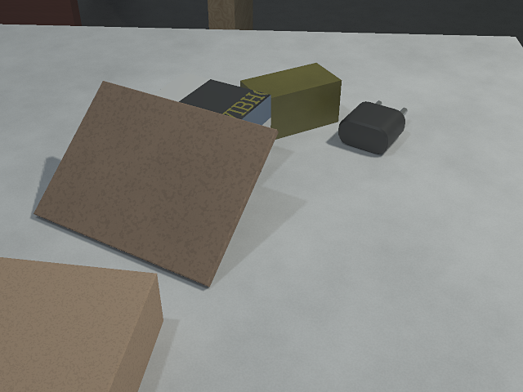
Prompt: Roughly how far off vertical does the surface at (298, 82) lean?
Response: approx. 90 degrees

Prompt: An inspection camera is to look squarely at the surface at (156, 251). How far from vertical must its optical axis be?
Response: approx. 36 degrees

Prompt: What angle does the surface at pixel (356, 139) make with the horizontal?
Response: approx. 90 degrees

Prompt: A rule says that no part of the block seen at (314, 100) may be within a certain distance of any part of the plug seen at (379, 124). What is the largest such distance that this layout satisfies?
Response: approx. 0.5 inches

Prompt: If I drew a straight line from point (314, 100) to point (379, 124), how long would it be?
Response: approx. 1.9 inches

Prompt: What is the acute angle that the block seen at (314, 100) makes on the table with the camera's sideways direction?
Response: approx. 28 degrees

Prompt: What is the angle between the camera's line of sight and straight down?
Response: approx. 54 degrees

